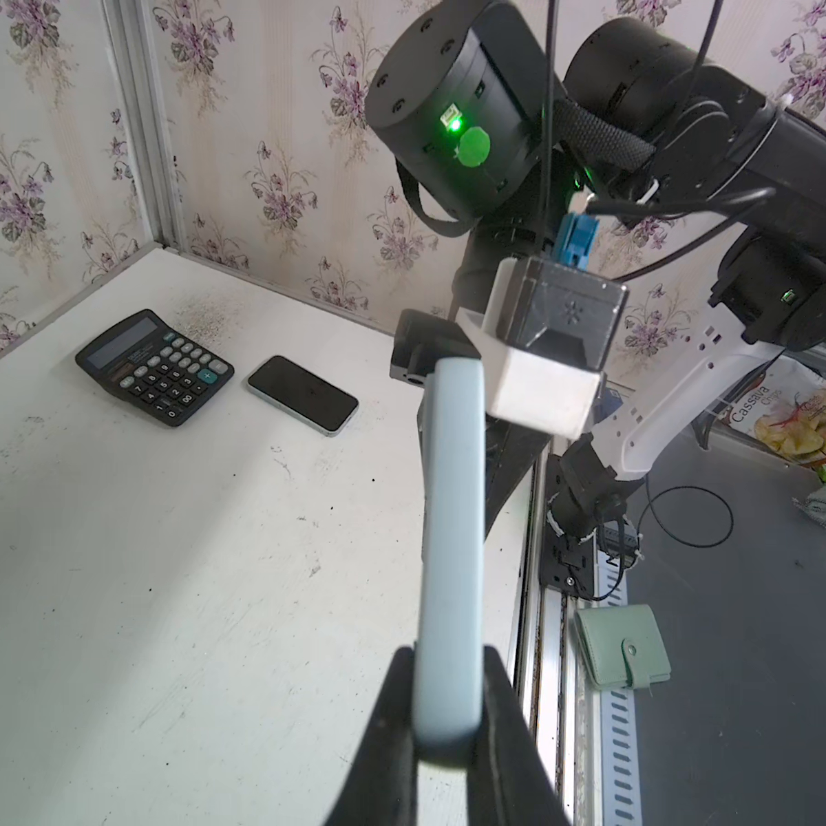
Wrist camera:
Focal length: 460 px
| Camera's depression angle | 47° |
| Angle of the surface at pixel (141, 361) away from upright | 81° |
